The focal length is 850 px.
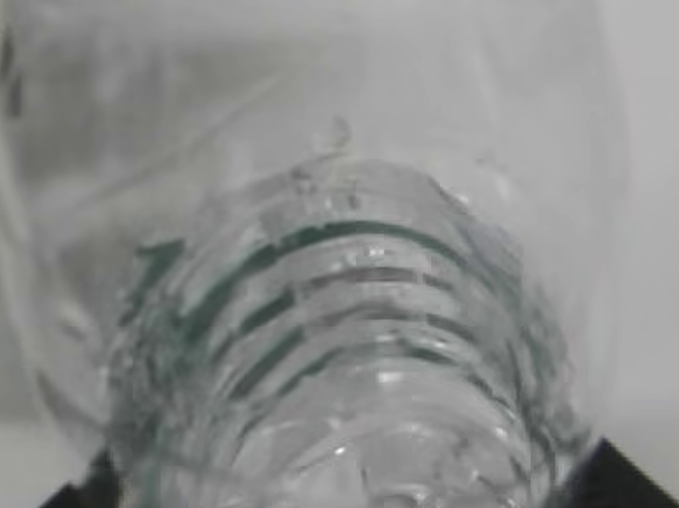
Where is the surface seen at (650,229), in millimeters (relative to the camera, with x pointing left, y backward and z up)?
(-103, -283, 8)

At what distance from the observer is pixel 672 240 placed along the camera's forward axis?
28.1cm

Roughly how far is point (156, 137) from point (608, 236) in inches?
5.88

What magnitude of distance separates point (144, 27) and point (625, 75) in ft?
0.595

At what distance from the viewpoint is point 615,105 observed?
1.033 feet

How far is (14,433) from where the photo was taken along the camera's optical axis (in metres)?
0.219

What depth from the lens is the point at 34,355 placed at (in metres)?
0.226

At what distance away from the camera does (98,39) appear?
303mm

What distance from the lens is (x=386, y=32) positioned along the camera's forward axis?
0.317 metres

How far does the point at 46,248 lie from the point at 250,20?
12.1 centimetres

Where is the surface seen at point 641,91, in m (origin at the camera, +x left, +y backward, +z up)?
(-0.115, -0.325, 0.062)

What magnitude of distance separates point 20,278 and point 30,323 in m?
0.017

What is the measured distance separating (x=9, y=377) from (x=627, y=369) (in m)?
0.172

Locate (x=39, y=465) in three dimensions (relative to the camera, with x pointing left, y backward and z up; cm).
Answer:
(7.4, -21.3, -5.2)

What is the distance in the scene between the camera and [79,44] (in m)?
0.301

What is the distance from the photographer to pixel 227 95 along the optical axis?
291mm

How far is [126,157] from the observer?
27.0cm

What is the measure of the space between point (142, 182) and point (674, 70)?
0.690 feet
